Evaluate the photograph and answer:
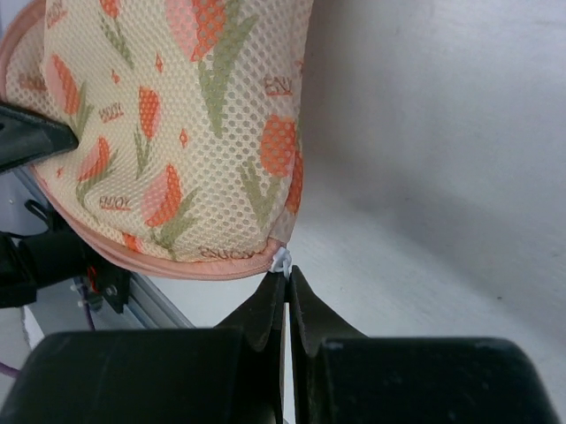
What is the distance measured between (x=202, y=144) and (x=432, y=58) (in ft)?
0.350

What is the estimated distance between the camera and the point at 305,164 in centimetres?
20.9

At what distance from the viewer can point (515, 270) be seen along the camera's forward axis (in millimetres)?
153

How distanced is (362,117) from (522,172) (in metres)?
0.077

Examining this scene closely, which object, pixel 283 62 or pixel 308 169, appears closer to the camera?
pixel 283 62

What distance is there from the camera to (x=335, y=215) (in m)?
0.204

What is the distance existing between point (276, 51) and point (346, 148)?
79 millimetres

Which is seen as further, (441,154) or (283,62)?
(441,154)

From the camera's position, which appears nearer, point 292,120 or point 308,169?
point 292,120

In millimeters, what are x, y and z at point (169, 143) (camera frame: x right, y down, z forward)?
(-48, -30, 139)

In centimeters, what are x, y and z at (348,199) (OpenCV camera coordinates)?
(3.3, -1.0, 19.6)

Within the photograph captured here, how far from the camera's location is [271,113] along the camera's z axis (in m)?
0.124

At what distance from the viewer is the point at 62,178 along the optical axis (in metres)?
0.182

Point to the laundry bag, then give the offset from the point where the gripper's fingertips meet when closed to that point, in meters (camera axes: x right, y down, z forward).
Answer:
[177, 132], offset (-0.043, -0.051, -0.014)

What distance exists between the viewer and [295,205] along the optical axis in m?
0.138

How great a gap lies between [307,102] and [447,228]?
101 millimetres

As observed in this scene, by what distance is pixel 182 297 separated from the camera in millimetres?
343

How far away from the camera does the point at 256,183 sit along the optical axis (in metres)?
0.128
